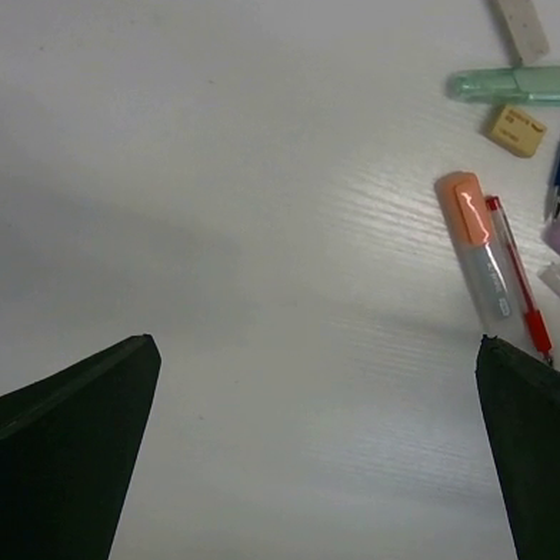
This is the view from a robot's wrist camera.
Is a left pan the correct fix for the orange cap @ (460,192) being off-centre?

no

Mirror this picture across its horizontal midline: is the orange cap @ (460,192) now right or left of centre?

right

Which side of the small yellow eraser @ (517,129) do I nudge, right or left, so it ends up closer to the middle of the image?

right

